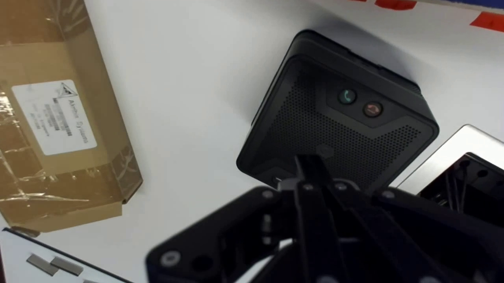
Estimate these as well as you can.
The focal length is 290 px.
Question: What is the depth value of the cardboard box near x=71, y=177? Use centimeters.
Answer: Around 32.2 centimeters.

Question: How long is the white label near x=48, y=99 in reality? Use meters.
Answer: 0.074 meters end to end.

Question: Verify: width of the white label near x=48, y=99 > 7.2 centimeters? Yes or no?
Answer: no

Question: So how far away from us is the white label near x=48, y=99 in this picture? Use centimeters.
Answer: About 27.7 centimeters from the camera.

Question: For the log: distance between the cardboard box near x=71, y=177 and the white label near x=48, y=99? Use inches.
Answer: Somewhere around 3.6 inches.

